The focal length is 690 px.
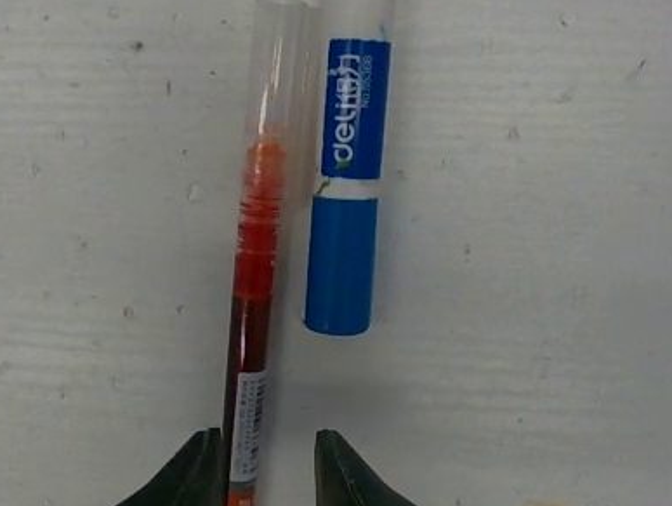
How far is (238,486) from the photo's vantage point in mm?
164

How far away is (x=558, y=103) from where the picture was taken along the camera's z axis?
15.8cm

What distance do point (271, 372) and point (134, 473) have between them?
47 millimetres

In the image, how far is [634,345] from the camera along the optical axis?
0.169 m

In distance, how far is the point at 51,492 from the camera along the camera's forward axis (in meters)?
0.173

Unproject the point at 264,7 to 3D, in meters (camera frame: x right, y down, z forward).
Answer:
(-0.016, -0.053, 0.153)

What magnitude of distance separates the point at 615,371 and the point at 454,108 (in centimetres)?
7.5

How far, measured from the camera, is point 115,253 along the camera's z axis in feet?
0.530

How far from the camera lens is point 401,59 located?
15.6 centimetres

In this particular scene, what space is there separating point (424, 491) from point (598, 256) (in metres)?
0.072

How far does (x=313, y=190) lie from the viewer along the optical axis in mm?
150

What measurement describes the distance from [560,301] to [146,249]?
99 millimetres

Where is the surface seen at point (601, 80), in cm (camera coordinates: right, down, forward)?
(5.7, -3.7, 15.8)

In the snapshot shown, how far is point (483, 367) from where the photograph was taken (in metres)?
0.169

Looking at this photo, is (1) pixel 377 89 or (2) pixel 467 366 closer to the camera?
(1) pixel 377 89

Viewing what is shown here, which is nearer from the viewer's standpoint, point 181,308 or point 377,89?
point 377,89

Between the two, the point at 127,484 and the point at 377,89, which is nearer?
the point at 377,89

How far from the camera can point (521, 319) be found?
0.167 metres

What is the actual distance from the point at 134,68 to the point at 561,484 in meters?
0.146

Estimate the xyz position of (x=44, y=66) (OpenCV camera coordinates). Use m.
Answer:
(-0.066, -0.042, 0.154)

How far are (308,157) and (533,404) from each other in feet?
0.270
